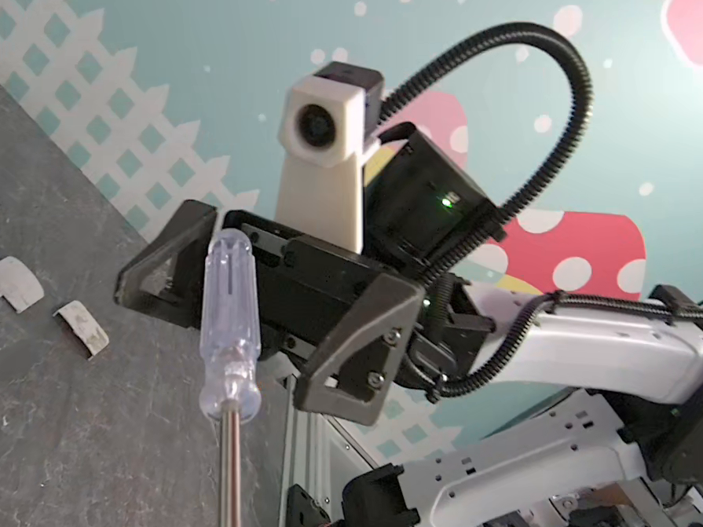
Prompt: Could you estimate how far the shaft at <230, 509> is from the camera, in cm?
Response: The depth is 8.8 cm.

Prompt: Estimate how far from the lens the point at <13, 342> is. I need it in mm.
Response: Looks like 403 mm.

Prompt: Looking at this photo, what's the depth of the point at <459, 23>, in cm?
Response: The camera is 68.0 cm from the point at <459, 23>.

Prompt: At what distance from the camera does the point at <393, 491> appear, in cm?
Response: It's roughly 54.5 cm from the lens.

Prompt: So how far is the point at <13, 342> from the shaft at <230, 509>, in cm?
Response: It's about 41.6 cm.

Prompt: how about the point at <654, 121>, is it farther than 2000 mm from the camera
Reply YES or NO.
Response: NO

